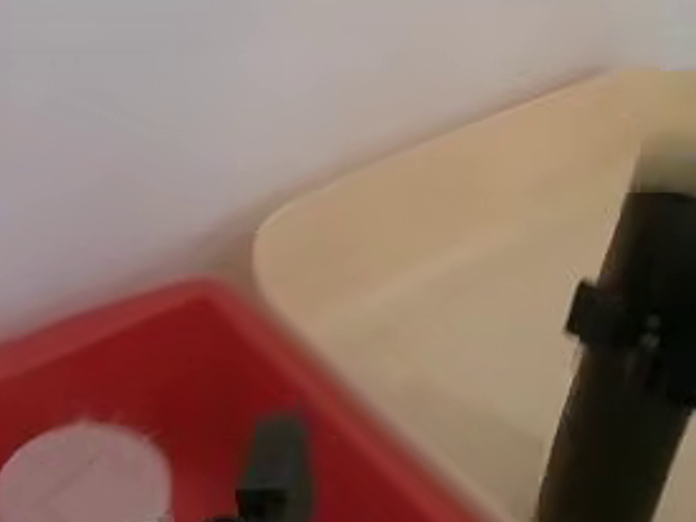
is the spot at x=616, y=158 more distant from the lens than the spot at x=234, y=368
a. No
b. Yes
b.
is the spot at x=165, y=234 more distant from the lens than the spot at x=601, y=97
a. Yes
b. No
b.
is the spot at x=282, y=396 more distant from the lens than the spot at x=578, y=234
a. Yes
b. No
b.
